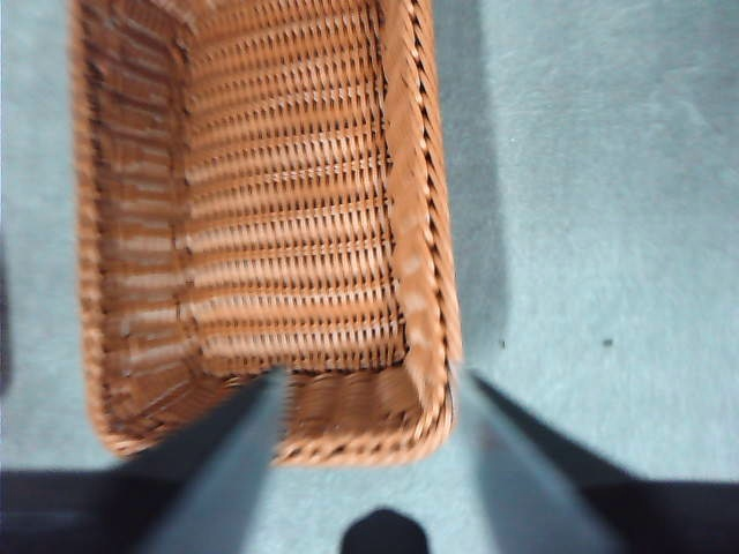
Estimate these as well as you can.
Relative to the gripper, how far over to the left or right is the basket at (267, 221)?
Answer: 6.5 cm left
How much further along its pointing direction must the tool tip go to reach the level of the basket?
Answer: 18.0 cm
